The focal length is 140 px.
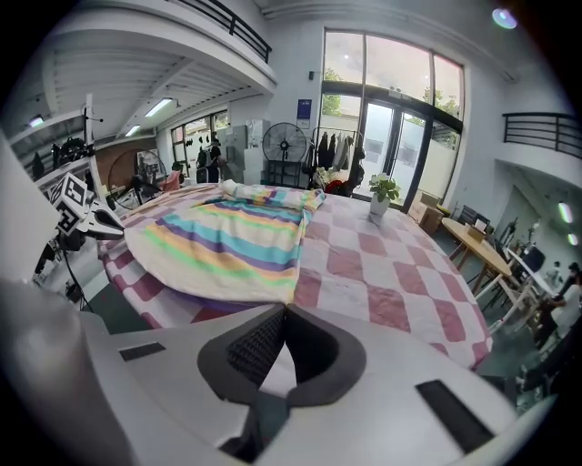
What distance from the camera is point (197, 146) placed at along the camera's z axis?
370.3cm

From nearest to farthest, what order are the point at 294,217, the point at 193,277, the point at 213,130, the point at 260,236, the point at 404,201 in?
the point at 193,277 → the point at 260,236 → the point at 294,217 → the point at 404,201 → the point at 213,130

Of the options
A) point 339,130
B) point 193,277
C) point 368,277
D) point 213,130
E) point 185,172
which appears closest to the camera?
point 193,277

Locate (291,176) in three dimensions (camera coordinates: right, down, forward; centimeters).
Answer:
(10.5, -143.7, 304.7)

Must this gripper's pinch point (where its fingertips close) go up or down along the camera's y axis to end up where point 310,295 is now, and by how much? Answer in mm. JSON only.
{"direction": "down", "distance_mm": 27}

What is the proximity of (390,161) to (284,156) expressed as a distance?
2446 mm

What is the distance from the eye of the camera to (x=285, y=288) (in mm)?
179

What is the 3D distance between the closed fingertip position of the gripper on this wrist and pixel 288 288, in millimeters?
76

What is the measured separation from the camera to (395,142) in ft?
7.279

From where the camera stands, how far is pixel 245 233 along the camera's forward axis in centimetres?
28.6

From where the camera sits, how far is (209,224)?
310 millimetres

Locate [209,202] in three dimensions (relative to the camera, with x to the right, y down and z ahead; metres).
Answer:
(-0.256, -0.116, 0.411)

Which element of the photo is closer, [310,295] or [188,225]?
[310,295]

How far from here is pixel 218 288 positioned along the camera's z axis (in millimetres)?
167

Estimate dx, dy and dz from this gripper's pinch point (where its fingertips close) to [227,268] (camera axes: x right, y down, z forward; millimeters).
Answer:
(-86, -5, 96)

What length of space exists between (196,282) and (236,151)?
11.631 ft

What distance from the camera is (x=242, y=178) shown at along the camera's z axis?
3146 mm

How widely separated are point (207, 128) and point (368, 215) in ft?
17.212

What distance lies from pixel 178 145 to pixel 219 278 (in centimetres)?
651.5

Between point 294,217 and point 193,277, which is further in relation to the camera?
point 294,217

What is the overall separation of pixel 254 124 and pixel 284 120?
672 millimetres

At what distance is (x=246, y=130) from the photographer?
258.1 centimetres

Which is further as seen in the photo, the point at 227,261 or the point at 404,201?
the point at 404,201

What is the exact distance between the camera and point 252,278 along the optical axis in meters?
0.189

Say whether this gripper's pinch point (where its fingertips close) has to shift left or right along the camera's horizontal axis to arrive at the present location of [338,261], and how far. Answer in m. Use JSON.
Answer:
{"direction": "right", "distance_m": 0.101}

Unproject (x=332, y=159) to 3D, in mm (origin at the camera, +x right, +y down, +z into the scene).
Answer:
(939, -1607, 2534)

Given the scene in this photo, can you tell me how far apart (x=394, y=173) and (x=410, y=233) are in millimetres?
3404
